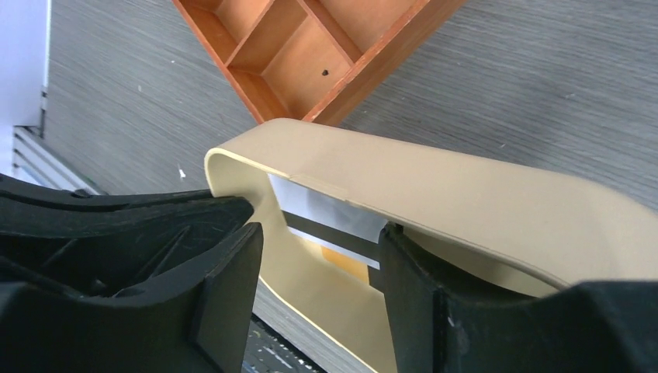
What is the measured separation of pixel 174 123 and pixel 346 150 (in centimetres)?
33.3

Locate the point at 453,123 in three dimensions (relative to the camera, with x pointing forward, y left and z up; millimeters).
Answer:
(247, -95, 49)

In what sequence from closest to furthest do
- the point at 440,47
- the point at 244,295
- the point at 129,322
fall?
the point at 129,322
the point at 244,295
the point at 440,47

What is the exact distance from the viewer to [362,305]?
0.180 meters

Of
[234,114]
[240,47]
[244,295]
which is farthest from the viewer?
[234,114]

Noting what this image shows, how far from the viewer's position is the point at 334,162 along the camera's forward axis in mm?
118

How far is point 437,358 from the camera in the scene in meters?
0.073

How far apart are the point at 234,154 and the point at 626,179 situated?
0.764 ft

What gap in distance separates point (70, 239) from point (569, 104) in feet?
0.924

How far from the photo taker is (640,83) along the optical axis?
0.639ft

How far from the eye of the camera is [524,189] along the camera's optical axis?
0.268 ft

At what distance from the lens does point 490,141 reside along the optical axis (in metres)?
0.237

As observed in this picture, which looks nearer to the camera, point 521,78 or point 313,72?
point 521,78

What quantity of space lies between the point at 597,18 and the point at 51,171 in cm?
71.0

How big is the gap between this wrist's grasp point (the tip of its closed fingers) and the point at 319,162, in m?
0.041

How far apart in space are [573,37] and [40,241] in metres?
0.300

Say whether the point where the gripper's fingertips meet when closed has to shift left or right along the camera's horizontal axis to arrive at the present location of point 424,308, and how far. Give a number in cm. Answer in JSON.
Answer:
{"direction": "right", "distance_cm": 2.7}

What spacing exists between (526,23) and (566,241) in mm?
206

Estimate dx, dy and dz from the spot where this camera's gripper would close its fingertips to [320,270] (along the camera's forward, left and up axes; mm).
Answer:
(53, -1, -30)

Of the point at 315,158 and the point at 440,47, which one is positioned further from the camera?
the point at 440,47

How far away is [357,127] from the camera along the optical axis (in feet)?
0.932

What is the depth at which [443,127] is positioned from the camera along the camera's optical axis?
9.89 inches

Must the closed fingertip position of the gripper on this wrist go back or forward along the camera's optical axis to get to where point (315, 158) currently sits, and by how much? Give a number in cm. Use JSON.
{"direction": "back", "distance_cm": 2.7}

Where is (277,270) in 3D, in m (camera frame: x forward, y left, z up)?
(0.200, 0.028, -0.047)

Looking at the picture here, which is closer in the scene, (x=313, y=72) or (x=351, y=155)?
(x=351, y=155)

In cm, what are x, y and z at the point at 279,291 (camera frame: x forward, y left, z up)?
(19.5, 2.6, -5.9)

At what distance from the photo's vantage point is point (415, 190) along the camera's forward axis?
3.59 inches
